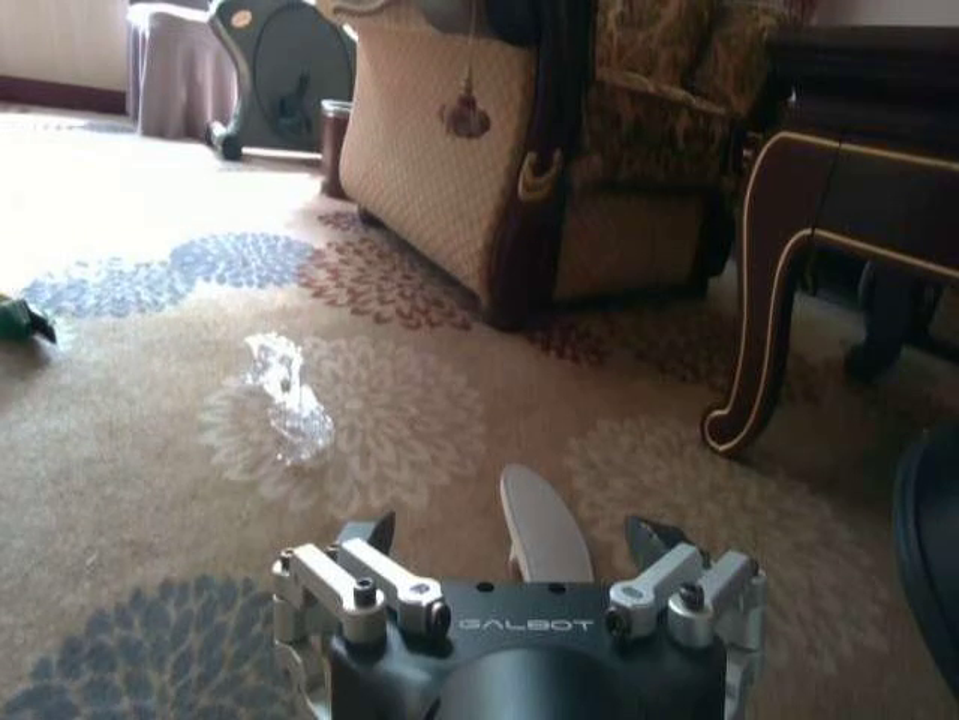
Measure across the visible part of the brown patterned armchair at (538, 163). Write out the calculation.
True span ≈ 115.9 cm
Opposite edges: (342, 163), (728, 163)
Apparent span = 728 − 342 = 386 px
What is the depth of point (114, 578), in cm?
48.4
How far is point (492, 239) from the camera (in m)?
1.047
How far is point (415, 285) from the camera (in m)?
1.252
